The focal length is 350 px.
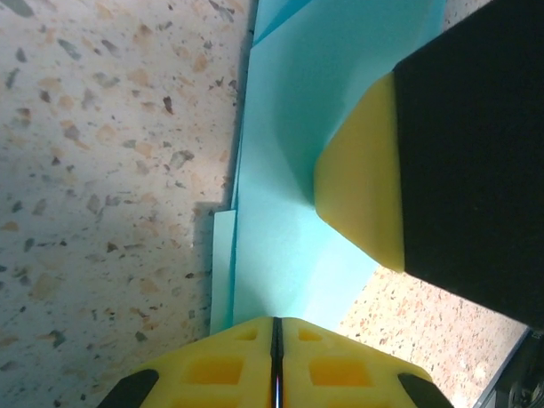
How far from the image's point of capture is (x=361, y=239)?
0.072m

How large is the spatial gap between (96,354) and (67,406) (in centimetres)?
1.2

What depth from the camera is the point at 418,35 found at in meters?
0.130

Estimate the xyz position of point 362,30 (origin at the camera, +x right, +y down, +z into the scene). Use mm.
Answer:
(29, -55, 110)

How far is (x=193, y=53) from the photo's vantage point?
3.04 inches

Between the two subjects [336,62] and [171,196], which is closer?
[171,196]

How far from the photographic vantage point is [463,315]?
210mm

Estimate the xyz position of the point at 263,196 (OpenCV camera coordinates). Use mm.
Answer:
(-2, -2, 95)

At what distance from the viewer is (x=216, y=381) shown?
71mm

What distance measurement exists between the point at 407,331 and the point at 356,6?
14.1 centimetres

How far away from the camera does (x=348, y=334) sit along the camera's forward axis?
133mm

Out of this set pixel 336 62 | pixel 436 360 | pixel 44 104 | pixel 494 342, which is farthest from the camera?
pixel 494 342

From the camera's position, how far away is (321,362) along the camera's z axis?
6.9 centimetres

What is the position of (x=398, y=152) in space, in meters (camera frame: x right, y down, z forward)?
(0.023, -0.009, 0.063)

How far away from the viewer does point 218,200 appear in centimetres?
8.7

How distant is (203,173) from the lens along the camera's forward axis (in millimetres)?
83

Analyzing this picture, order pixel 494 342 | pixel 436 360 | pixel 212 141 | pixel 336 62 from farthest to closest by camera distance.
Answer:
pixel 494 342, pixel 436 360, pixel 336 62, pixel 212 141

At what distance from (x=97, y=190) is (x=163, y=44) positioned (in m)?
0.034
